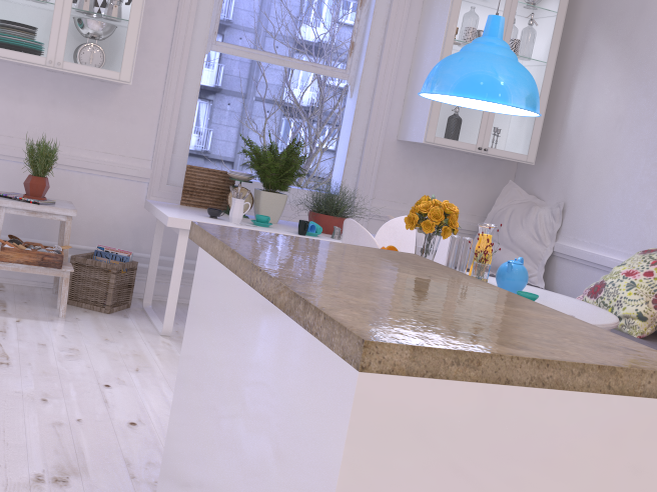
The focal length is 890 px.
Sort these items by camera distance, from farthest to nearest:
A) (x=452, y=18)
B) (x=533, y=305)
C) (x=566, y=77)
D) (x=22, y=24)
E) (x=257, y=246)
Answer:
1. (x=566, y=77)
2. (x=452, y=18)
3. (x=22, y=24)
4. (x=257, y=246)
5. (x=533, y=305)

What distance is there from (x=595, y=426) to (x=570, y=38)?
4.87 meters

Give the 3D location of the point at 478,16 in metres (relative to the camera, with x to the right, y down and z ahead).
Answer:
(0.92, -1.41, 5.46)

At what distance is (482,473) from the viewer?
1.32m

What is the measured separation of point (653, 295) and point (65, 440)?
2803mm

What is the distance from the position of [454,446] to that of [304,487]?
0.23m

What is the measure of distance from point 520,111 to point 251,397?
9.56ft

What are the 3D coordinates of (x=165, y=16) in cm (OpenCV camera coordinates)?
(-95, -135, 519)

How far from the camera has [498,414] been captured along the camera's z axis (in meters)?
1.31

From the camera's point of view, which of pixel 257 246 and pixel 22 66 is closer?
pixel 257 246

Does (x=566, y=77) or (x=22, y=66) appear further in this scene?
(x=566, y=77)

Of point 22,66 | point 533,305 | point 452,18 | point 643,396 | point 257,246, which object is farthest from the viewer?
point 452,18

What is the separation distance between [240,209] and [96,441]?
192cm

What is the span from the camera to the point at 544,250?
18.6 ft

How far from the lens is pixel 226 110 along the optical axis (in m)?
8.79

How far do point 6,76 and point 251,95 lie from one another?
161 inches

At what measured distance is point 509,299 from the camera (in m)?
1.92

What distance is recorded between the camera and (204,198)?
513 centimetres

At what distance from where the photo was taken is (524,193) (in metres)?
5.94

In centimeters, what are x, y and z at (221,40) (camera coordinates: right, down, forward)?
(-66, -127, 548)

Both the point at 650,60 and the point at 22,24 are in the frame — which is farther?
the point at 650,60

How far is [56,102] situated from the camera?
5063 millimetres

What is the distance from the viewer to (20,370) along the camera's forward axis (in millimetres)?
3543
